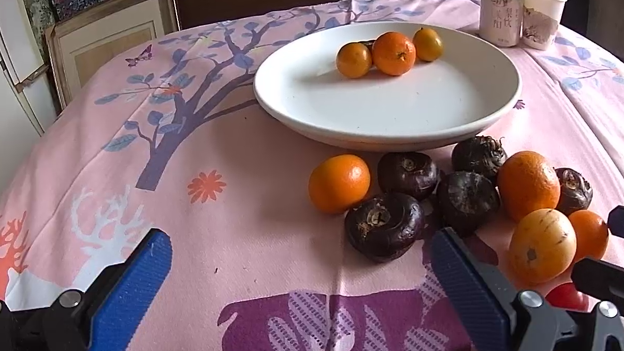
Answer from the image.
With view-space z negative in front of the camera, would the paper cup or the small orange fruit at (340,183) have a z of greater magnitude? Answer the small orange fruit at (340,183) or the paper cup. the paper cup
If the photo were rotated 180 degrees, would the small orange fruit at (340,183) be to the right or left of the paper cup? right
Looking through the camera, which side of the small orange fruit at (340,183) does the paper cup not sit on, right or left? left
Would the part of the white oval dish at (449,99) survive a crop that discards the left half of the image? yes
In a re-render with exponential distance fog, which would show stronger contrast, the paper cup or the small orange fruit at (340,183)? the small orange fruit
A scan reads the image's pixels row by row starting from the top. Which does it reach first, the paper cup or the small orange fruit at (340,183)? the paper cup
